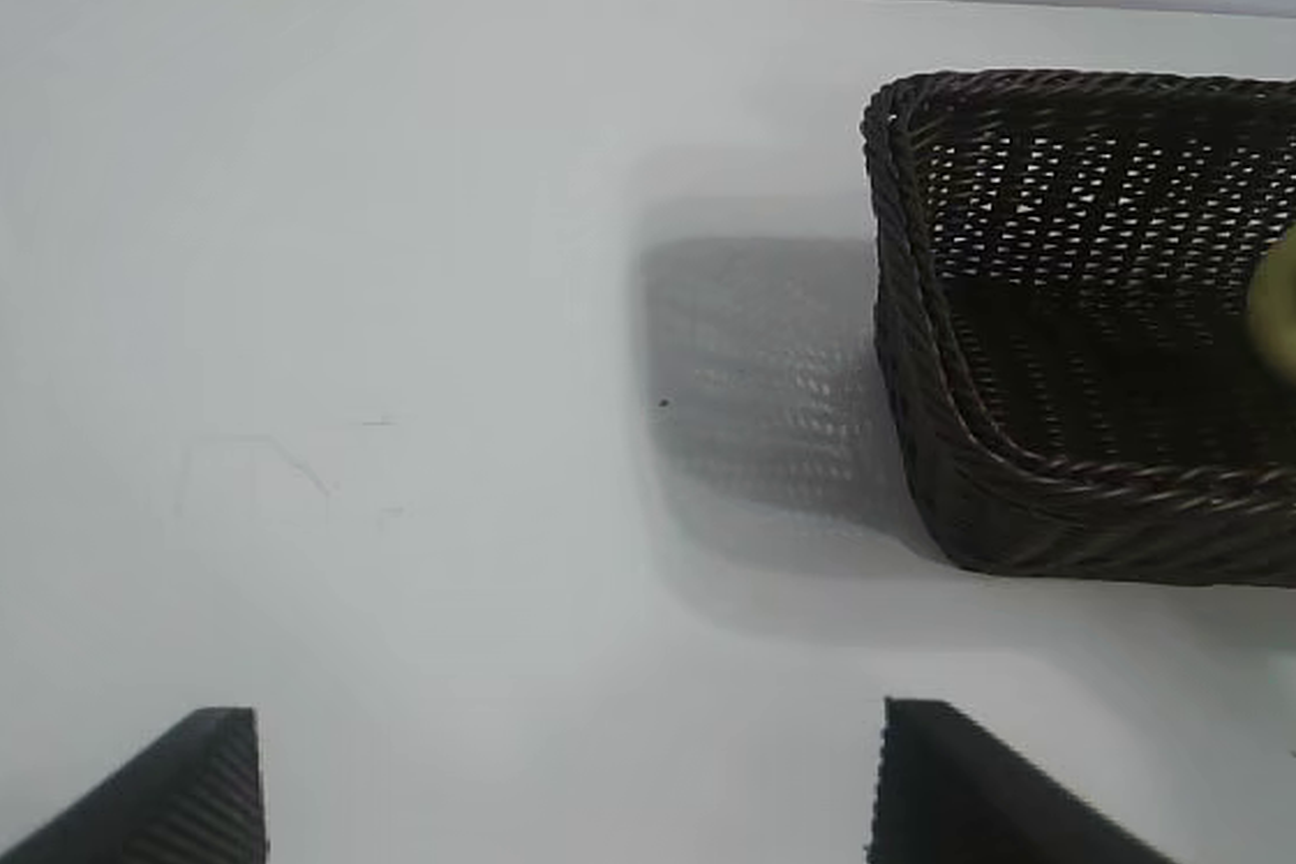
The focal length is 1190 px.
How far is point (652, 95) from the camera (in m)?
0.603
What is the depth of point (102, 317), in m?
0.483
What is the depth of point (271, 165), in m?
0.550
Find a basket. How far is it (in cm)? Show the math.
Location: (1077, 222)
Edge pixels: (1084, 75), (1084, 576)
Apparent size = 576 − 75 = 501 px
Real size ≈ 18.6 cm
Depth = focal length × real size / apparent size = 1190 × 18.6 / 501 = 44.2 cm
